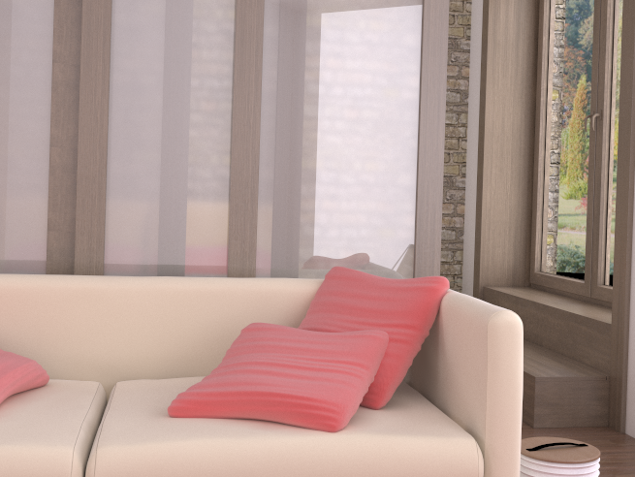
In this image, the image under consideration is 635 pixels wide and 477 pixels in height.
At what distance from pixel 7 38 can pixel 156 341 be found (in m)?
1.21

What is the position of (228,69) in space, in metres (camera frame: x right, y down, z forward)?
(-0.33, -0.62, 3.15)

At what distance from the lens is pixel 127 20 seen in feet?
10.1

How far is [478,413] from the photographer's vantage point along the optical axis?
229 centimetres

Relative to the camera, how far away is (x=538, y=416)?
3994mm

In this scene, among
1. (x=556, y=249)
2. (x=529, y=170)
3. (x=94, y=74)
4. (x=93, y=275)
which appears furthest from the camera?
(x=529, y=170)

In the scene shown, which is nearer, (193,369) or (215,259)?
(193,369)

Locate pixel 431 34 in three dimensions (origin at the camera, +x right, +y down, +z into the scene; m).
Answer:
(0.43, -0.77, 3.20)

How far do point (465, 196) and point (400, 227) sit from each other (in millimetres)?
3078

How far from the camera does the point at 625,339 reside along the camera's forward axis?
3.92m

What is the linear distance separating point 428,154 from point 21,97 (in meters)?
1.49

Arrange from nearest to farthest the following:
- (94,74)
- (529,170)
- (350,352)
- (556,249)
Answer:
(350,352), (94,74), (556,249), (529,170)

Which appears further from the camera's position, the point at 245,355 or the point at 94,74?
the point at 94,74

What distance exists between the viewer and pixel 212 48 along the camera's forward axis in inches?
124

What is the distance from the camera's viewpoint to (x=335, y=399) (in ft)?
7.32

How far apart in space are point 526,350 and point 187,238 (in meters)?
2.33

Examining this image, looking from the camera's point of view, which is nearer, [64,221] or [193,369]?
[193,369]

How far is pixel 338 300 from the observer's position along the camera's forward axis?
9.13 feet

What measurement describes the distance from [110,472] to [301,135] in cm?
150

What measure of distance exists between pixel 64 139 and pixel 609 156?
10.1 ft

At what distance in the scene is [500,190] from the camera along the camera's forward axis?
5.80 metres

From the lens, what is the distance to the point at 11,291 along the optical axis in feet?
9.10

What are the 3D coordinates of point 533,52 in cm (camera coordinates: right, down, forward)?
(148, -127, 579)
